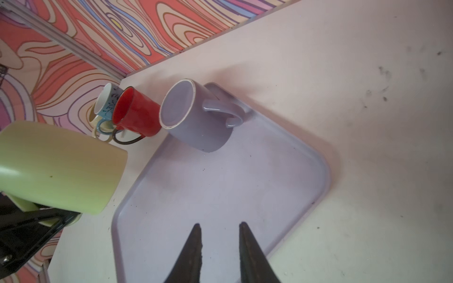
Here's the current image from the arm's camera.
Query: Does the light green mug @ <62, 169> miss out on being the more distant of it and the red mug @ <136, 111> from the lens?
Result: yes
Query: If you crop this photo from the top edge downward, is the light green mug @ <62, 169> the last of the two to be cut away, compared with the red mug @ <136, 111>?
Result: yes
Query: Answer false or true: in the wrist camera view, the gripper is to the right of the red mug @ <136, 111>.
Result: true
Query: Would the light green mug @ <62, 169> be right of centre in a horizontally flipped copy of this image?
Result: yes
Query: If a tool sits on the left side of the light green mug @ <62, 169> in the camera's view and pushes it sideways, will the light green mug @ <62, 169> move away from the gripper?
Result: no
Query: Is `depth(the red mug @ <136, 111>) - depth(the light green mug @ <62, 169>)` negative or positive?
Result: positive
